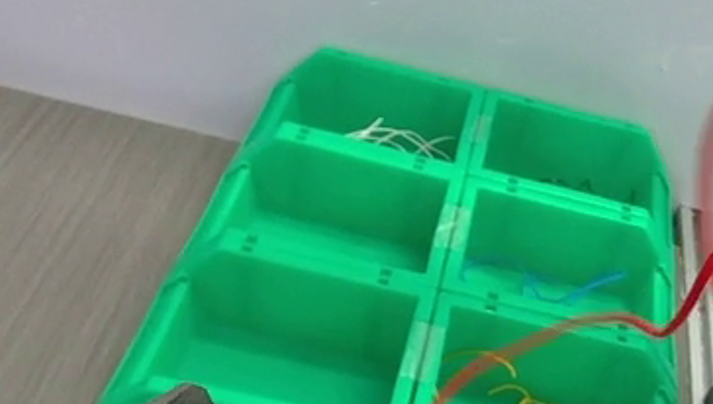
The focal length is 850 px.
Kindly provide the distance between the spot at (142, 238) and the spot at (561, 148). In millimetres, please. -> I'd say 351 millimetres.
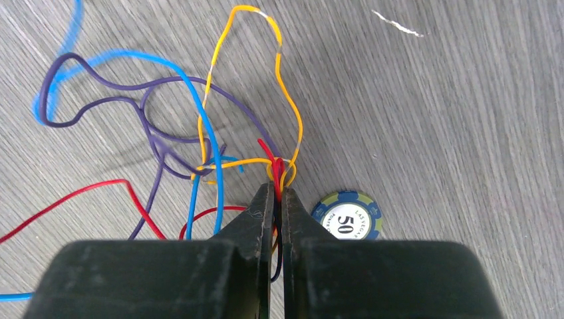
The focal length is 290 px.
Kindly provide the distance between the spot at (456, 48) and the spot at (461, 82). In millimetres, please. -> I'd say 16 millimetres.
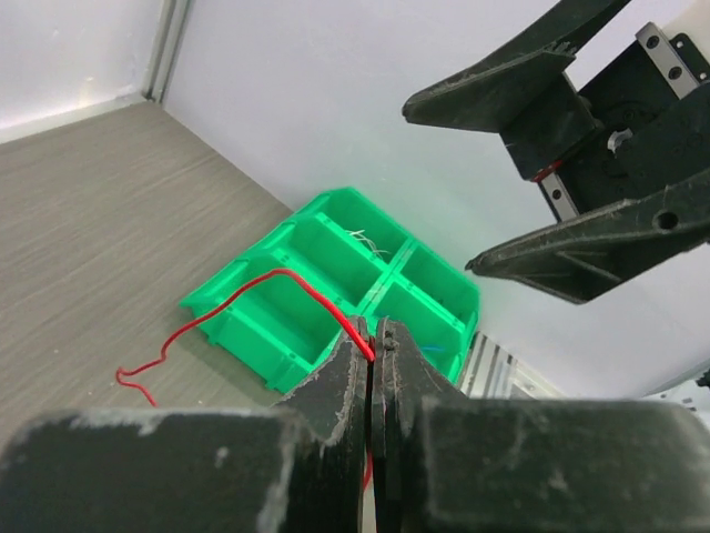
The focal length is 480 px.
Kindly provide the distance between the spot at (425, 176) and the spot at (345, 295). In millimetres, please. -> I'd say 231 millimetres.
